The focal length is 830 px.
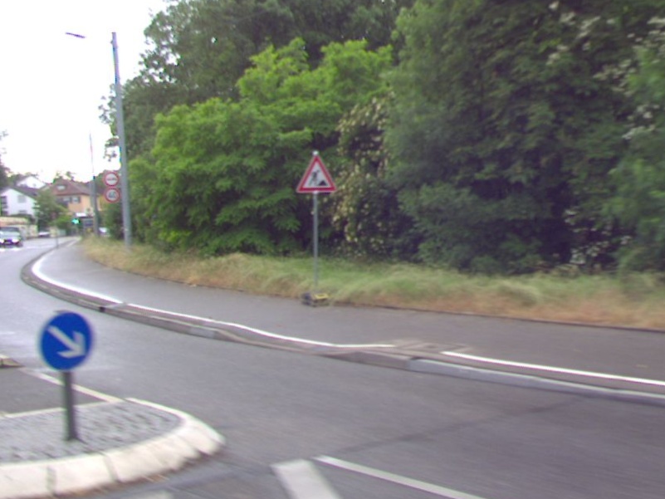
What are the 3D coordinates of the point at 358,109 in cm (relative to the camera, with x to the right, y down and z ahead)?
(79, -403, 2456)

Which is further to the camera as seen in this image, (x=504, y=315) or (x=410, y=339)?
(x=504, y=315)

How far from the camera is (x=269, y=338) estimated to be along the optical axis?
13.9 meters

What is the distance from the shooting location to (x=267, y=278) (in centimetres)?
1966

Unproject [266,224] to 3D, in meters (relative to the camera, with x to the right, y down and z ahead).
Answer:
(-2.03, -0.77, 26.68)

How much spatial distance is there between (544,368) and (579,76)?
10.2 meters

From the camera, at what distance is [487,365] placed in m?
9.68

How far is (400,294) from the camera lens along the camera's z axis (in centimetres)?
1569

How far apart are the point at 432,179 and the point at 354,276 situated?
9.80 ft

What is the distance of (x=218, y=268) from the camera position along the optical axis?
74.7ft

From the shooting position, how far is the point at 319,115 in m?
25.4

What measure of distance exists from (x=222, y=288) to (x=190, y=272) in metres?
2.77

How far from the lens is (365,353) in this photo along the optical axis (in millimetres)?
11260

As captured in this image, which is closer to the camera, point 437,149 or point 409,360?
point 409,360

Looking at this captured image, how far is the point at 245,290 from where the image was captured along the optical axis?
20637 millimetres

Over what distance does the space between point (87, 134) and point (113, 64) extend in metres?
33.9

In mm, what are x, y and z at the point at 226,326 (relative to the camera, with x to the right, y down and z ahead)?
(-1850, 1332, 15220)

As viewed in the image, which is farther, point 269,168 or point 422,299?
point 269,168

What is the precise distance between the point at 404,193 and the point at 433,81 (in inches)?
137

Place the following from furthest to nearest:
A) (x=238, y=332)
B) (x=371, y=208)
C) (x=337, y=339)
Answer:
1. (x=371, y=208)
2. (x=238, y=332)
3. (x=337, y=339)

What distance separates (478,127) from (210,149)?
405 inches

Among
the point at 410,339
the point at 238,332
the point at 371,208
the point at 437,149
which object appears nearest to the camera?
the point at 410,339

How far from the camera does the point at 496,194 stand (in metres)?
20.4
